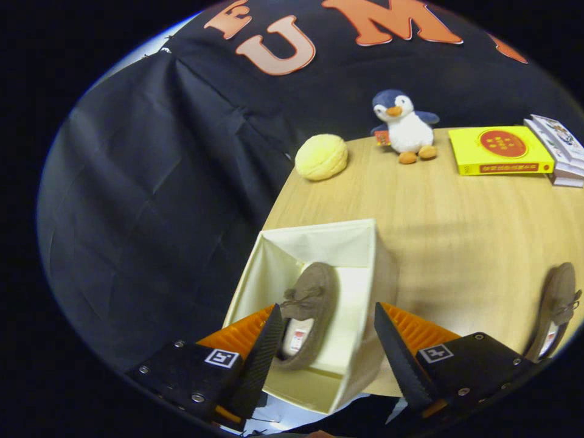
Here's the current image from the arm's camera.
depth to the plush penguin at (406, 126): 396 millimeters
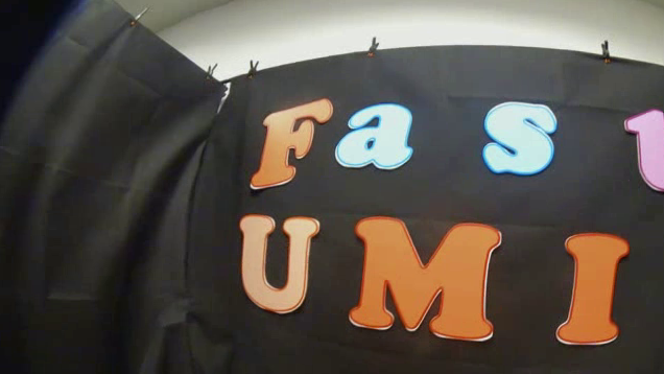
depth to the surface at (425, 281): 797 millimeters
